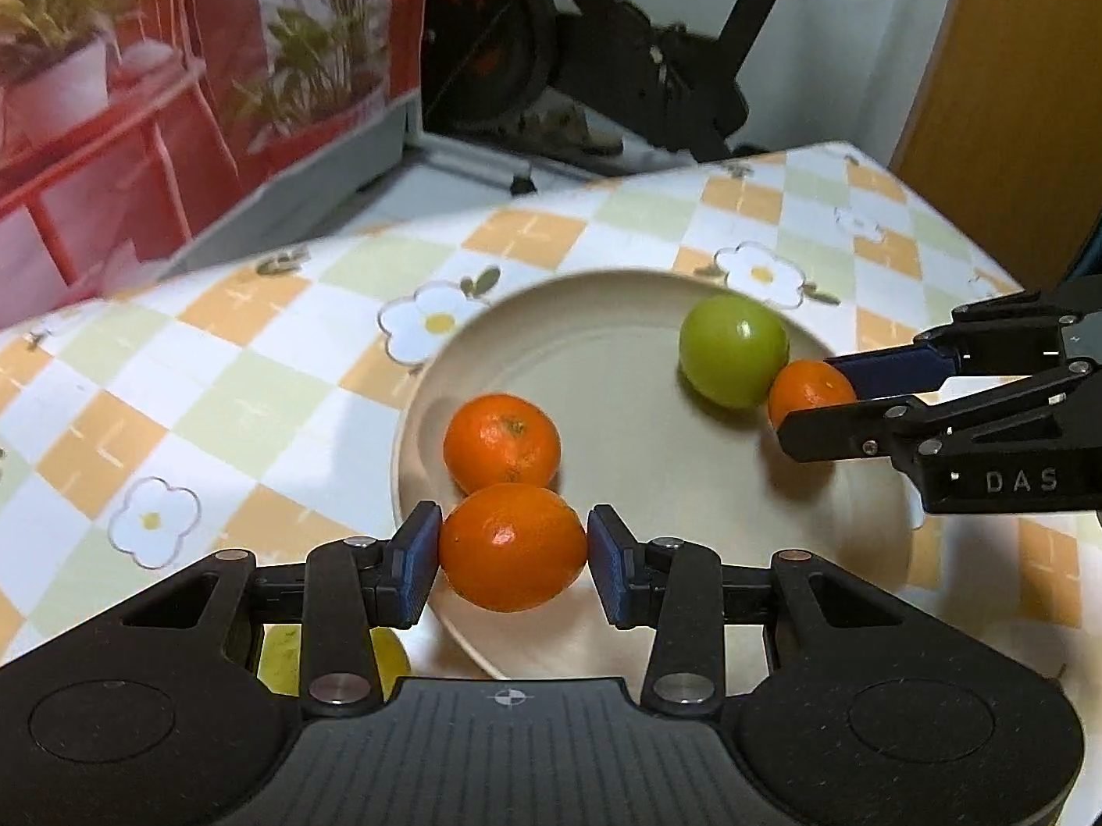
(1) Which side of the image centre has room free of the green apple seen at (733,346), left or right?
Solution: left
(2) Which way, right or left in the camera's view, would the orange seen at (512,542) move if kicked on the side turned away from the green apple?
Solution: right
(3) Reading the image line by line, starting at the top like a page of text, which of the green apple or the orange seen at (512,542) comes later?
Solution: the orange
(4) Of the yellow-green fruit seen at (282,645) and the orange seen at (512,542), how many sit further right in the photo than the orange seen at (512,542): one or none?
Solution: none
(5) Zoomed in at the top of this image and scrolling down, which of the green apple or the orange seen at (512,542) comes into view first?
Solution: the green apple
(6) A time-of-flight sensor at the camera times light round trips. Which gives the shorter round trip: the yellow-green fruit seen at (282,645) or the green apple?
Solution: the yellow-green fruit
